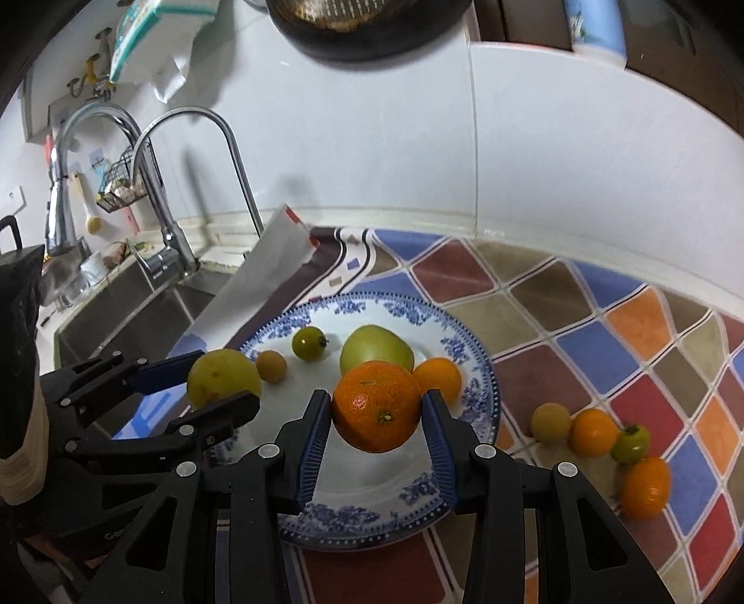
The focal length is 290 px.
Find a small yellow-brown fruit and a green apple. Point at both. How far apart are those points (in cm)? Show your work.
Small yellow-brown fruit: at (271, 366), depth ≈ 21.5 cm
Green apple: at (377, 348), depth ≈ 17.8 cm
Offset in the image plane ≈ 8.6 cm
Depth offset = 21.5 − 17.8 = 3.7 cm
Straight-line distance = √(offset in the image plane² + depth offset²) = √(8.6² + 3.7²) = 9.4 cm
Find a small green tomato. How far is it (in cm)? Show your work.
Position in the image: (308, 343)
Edges: (302, 359), (315, 327)
Apparent size = √((315 − 302)² + (359 − 327)²) = 35 px
Real size ≈ 2.9 cm
Distance from the camera = focal length × real size / apparent size = 290 × 2.9 / 35 = 24.0 cm
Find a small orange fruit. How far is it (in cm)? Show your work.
Position in the image: (437, 379)
Edges: (417, 366), (462, 389)
Apparent size = √((462 − 417)² + (389 − 366)²) = 51 px
Real size ≈ 3.3 cm
Distance from the camera = focal length × real size / apparent size = 290 × 3.3 / 51 = 18.8 cm
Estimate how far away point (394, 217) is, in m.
0.322
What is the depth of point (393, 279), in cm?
31.6
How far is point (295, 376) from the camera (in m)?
0.224
